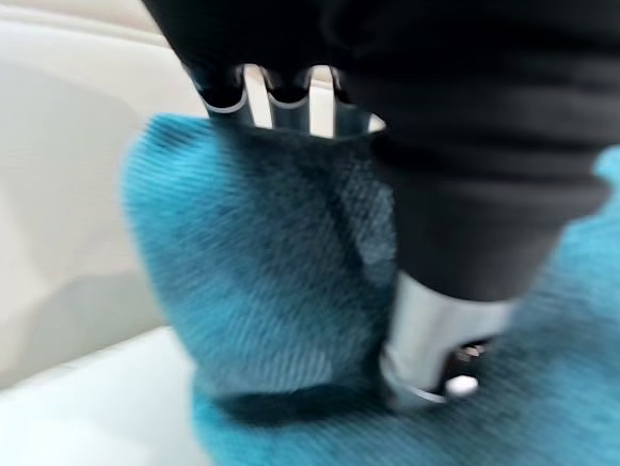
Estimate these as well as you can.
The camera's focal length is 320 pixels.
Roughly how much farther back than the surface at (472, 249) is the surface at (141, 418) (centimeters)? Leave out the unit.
3.0
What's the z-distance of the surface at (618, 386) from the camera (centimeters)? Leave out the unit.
7.7
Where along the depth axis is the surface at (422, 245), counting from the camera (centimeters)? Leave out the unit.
6.7
